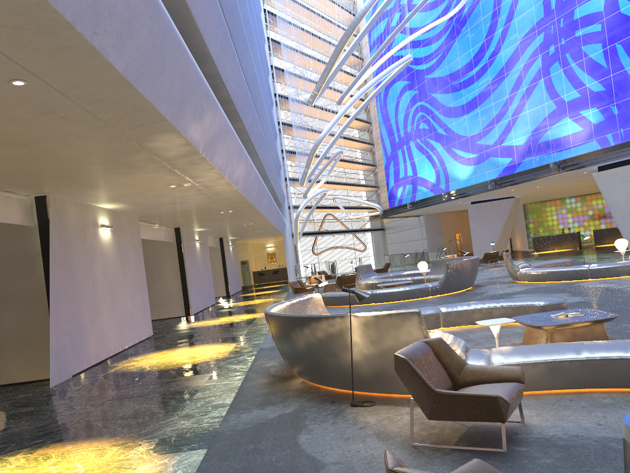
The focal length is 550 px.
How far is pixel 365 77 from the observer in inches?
1107

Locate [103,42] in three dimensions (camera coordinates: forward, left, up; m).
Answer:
(4.27, 1.65, 1.66)

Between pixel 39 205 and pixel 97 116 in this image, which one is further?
pixel 39 205

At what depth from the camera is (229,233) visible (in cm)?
2881

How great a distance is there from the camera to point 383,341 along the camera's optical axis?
5.81 meters

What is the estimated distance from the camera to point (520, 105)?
30.3 m

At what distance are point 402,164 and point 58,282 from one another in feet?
120

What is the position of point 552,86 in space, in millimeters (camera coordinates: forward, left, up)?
(27919, -12175, 8625)

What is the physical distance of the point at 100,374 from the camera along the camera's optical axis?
33.0 ft

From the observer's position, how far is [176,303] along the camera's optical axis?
21.0m

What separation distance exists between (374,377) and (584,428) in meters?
2.21

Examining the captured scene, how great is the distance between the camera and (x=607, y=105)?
24.9 meters

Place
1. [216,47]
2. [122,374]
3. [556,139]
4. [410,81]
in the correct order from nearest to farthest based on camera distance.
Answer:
[122,374], [216,47], [556,139], [410,81]

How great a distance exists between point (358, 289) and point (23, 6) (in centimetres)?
2060

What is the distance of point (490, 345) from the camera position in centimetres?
819

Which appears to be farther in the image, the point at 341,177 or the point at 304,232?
the point at 341,177

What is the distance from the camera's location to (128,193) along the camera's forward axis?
11.3 meters

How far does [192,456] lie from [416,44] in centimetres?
3973

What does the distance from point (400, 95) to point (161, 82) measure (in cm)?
3962

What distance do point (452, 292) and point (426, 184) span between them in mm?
25383

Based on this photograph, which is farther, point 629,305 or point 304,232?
point 304,232

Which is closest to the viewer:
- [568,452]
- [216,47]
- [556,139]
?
[568,452]

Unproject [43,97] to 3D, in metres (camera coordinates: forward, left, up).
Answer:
(5.08, 2.52, 1.47)
